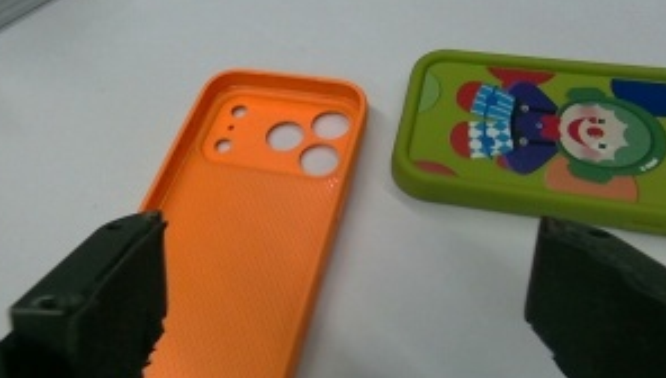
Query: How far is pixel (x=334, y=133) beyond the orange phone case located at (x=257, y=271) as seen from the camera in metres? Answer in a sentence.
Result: Compared with the orange phone case located at (x=257, y=271), pixel (x=334, y=133) is farther from the lens by 0.037 m.
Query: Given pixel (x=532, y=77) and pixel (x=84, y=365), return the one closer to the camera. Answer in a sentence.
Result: Out of pixel (x=532, y=77) and pixel (x=84, y=365), closest to the camera is pixel (x=84, y=365).
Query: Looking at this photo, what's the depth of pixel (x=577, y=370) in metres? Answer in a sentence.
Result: In camera coordinates, pixel (x=577, y=370) has a depth of 0.085 m.
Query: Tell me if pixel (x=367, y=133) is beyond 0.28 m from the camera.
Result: No
